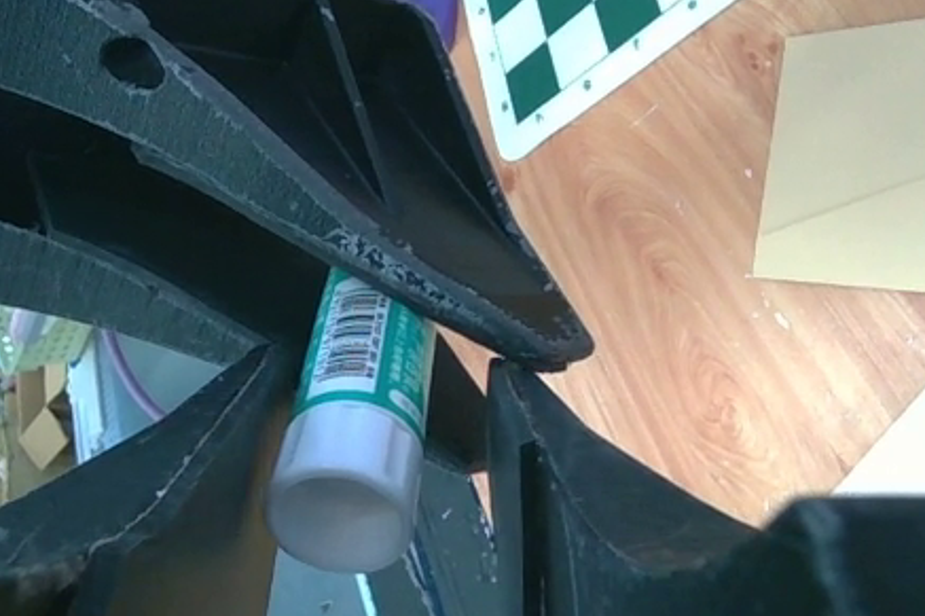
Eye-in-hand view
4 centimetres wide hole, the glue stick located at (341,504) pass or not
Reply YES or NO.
YES
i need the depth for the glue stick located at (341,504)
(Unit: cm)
Its depth is about 11 centimetres.
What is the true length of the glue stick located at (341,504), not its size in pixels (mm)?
It comes to about 40 millimetres.
